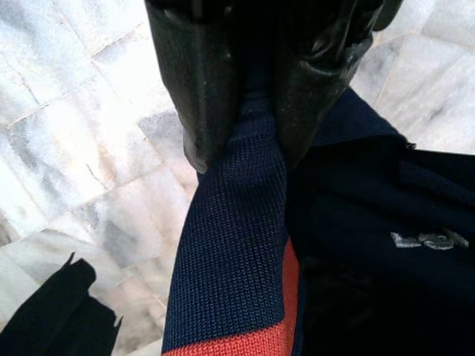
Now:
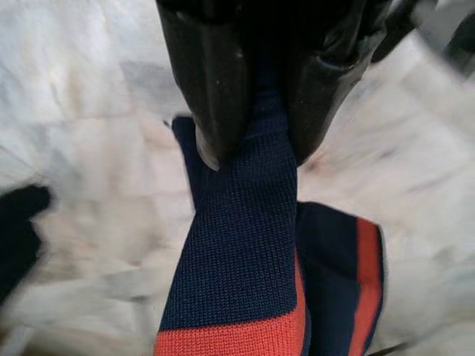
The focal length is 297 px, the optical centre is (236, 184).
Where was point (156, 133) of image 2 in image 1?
[191, 177]
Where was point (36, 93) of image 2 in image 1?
[76, 176]
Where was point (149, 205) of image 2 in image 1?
hidden
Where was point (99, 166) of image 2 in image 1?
[149, 224]
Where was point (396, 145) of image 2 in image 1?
[444, 100]
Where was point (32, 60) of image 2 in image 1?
[64, 149]
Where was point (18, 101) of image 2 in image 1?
[64, 189]
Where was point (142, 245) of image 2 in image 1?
hidden
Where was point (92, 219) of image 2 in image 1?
[159, 276]
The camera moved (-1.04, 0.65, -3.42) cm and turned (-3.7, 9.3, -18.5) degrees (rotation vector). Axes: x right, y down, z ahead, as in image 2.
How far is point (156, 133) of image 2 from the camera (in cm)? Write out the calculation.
Same point in image 1: (191, 177)
Lens distortion: small
With the camera's turn undone = (191, 177) rotated by (3.7, -9.3, 18.5) degrees = (148, 135)
Parallax in x = 148 - 156 = -8 px, too small to triangulate
Depth by eye: about 80.7 cm
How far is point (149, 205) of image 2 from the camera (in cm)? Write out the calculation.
Same point in image 1: hidden, so can't triangulate
Depth by eye: about 91.7 cm
